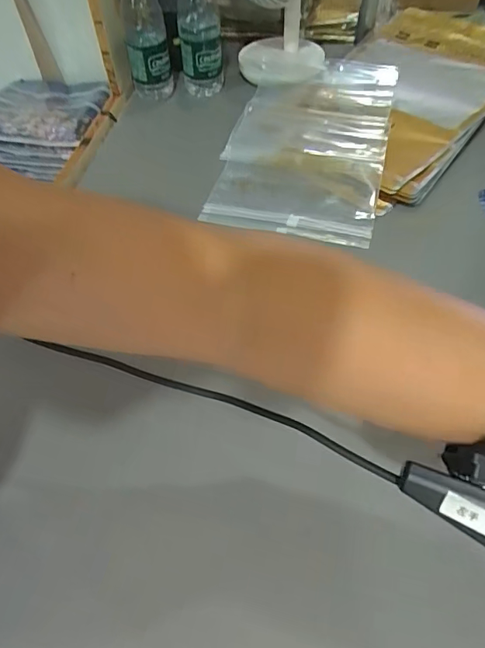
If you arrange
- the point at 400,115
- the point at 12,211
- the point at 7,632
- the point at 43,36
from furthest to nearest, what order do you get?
the point at 43,36
the point at 400,115
the point at 7,632
the point at 12,211

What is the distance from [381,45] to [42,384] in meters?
0.703

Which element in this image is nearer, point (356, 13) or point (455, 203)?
point (455, 203)

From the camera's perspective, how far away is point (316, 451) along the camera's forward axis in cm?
35.7

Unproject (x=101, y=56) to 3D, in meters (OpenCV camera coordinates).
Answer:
(-0.209, -0.394, 0.691)

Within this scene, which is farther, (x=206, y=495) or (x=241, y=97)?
(x=241, y=97)

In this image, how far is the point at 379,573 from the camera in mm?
320

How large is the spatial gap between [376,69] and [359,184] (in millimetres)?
224

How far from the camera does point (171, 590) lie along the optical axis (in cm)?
31.5

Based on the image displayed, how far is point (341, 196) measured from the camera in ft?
1.838

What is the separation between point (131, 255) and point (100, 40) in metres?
0.623

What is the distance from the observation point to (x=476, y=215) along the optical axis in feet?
1.750

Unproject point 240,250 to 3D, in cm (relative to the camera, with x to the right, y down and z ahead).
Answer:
(-0.1, -3.4, 21.7)

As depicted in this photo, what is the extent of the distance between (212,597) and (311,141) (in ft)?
1.753

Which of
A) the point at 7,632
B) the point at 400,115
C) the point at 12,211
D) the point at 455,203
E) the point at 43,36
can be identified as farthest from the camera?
the point at 43,36

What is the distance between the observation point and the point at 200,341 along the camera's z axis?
0.224 m

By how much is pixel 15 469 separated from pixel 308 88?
615 millimetres

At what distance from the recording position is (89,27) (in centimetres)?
66.6

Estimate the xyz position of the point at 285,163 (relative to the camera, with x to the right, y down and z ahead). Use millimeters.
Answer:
(55, -202, 591)

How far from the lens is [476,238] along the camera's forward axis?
524 mm

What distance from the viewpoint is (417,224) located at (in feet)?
1.762

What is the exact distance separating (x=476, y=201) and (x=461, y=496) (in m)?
0.419
